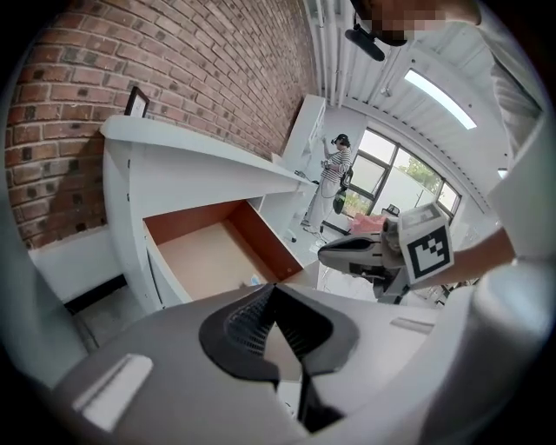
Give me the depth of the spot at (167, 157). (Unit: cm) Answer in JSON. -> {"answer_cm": 10.0}
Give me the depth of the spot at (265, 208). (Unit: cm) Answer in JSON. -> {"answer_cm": 95.2}
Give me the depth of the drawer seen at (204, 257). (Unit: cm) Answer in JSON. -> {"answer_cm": 28.3}
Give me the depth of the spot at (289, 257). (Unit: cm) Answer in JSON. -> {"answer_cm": 38.2}
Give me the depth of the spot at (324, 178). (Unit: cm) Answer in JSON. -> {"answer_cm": 190.6}
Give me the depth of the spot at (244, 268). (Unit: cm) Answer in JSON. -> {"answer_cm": 34.9}
